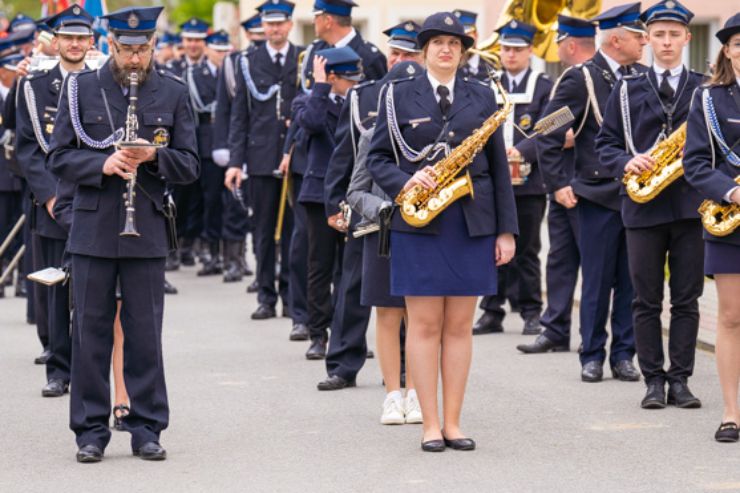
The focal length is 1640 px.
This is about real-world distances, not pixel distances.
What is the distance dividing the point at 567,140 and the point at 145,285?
368cm

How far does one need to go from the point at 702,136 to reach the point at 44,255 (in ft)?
13.3

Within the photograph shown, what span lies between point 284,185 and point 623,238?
3.12 metres

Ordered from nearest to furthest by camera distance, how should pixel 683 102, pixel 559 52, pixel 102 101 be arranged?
pixel 102 101 < pixel 683 102 < pixel 559 52

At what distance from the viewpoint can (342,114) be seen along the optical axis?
10319 millimetres

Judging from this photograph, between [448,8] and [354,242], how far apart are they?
17.7 meters

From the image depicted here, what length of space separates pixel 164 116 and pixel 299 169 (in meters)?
3.76

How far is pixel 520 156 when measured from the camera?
12103 mm

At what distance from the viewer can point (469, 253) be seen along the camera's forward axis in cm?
797

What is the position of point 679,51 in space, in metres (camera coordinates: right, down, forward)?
(1.74, -1.10, 9.29)

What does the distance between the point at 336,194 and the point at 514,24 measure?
9.80 feet

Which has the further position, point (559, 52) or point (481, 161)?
point (559, 52)

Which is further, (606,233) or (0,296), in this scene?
(0,296)

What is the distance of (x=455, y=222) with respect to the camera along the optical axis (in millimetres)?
7972

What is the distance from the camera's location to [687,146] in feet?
27.5

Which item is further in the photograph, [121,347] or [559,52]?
[559,52]

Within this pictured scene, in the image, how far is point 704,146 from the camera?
8.31m

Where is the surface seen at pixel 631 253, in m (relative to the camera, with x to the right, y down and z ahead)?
(1.49, 0.04, 9.46)

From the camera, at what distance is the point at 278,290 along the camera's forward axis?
14.5 meters

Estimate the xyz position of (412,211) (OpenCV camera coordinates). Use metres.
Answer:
(0.20, -0.17, 7.94)

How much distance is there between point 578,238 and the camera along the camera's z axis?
10621 mm

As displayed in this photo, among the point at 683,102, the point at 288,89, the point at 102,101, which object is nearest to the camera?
the point at 102,101

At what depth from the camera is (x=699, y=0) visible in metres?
27.3
